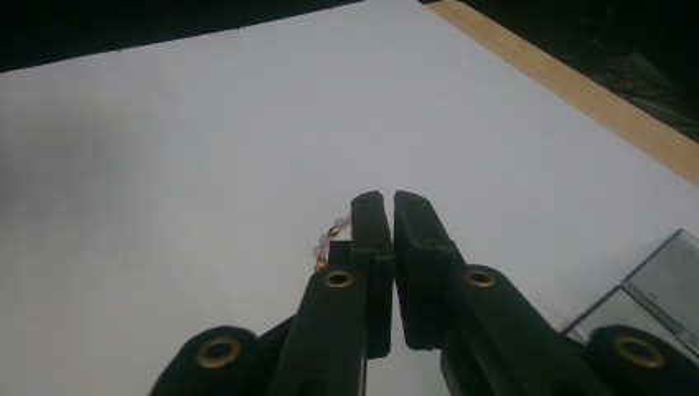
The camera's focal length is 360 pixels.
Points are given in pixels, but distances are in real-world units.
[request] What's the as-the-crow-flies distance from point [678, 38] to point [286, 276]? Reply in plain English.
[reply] It's about 2.044 m.
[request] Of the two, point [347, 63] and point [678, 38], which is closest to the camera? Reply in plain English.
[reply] Looks like point [347, 63].
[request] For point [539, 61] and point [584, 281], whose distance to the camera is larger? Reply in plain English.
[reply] Point [539, 61].
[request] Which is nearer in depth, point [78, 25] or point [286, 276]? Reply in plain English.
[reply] The nearer one is point [286, 276].
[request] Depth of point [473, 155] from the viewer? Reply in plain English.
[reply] About 0.312 m from the camera.
